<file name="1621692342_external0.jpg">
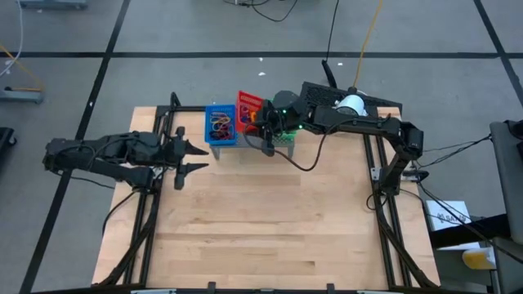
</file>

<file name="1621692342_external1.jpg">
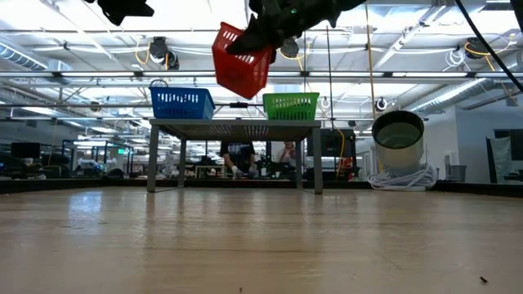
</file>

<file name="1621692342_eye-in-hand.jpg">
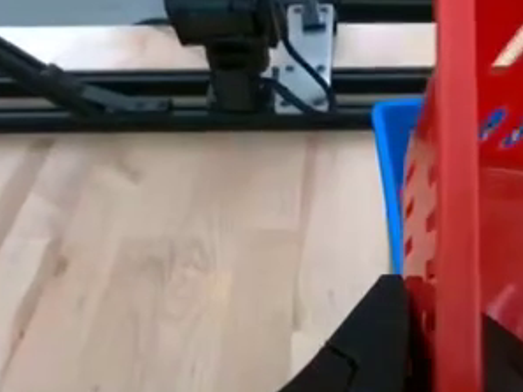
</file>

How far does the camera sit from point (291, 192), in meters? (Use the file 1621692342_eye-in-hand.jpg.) 0.490 m
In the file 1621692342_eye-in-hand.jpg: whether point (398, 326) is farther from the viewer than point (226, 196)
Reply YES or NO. NO
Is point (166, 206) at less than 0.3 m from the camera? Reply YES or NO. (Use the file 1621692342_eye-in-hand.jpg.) NO
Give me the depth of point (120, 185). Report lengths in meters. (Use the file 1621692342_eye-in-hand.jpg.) 0.519 m
